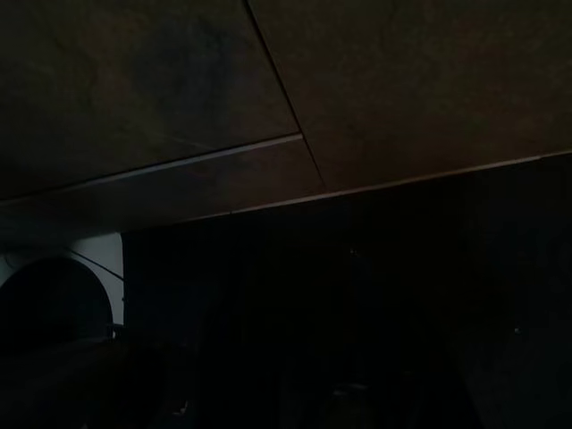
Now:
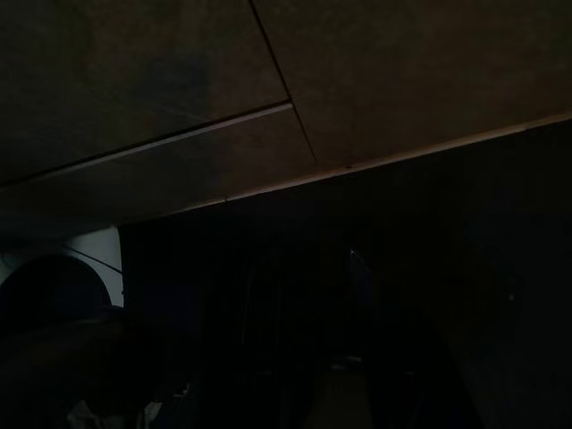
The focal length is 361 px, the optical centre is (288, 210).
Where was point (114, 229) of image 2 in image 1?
[118, 235]
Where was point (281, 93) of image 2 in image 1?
[291, 126]
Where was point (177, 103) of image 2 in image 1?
[184, 133]
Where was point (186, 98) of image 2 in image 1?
[193, 130]
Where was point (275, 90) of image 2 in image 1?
[286, 123]
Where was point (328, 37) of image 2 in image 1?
[344, 79]
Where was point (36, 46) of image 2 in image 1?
[40, 85]
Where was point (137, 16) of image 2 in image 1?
[145, 60]
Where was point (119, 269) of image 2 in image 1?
[120, 276]
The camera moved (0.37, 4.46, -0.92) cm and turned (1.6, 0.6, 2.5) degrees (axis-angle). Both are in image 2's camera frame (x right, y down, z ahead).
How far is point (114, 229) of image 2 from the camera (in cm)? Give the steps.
Match in image 1: (118, 235)
Lens distortion: small
With the camera's turn undone = (118, 235) rotated by (-1.6, -0.6, -2.5) degrees = (114, 253)
Shift in y = 253 - 229 = 24 px
Pixels from centre = 253 - 210 = 43 px
Depth = (focal length × move down - pixels from centre × move ahead) / shift = (361 × 4.46 - 43 × (-0.92)) / 24 = (1610.06 - (-39.56)) / 24 = 1649.62 / 24 = 68.7 cm
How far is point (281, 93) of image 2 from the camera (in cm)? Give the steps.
Match in image 1: (291, 126)
Lens distortion: small
With the camera's turn undone = (291, 126) rotated by (-1.6, -0.6, -2.5) degrees = (284, 137)
Shift in y = 137 - 93 = 44 px
Pixels from centre = 137 - 210 = -73 px
Depth = (focal length × move down - pixels from centre × move ahead) / shift = (361 × 4.46 - (-73) × (-0.92)) / 44 = (1610.06 - 67.16) / 44 = 1542.9 / 44 = 35.1 cm
